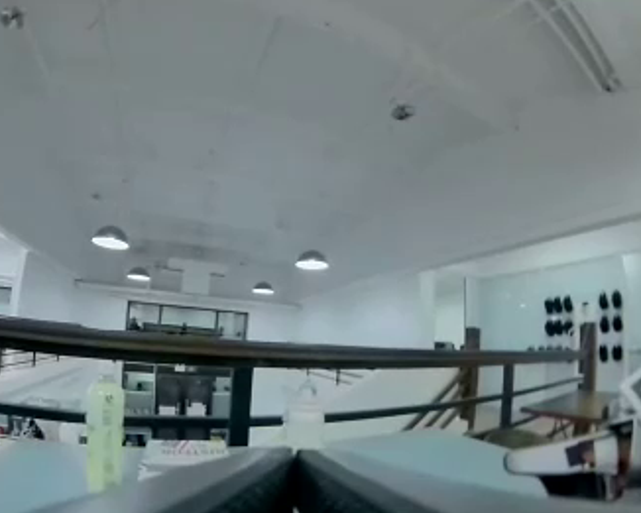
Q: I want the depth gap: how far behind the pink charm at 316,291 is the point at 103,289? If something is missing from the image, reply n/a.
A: n/a
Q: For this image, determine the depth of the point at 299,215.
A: 5.73 metres.
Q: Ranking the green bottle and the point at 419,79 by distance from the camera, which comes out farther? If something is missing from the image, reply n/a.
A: The point at 419,79.
